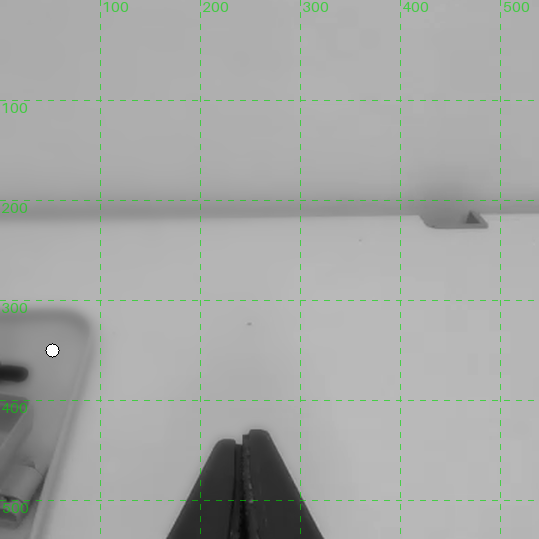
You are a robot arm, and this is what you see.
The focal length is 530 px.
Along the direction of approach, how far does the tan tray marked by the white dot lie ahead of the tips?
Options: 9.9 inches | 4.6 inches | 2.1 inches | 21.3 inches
9.9 inches
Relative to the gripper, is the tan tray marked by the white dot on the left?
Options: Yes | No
Yes
